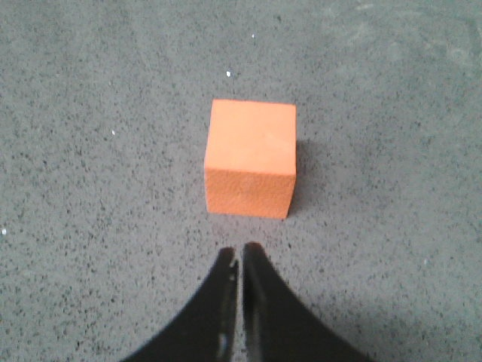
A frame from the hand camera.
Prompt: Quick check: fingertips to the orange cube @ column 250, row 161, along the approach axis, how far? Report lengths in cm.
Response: ~12.2 centimeters.

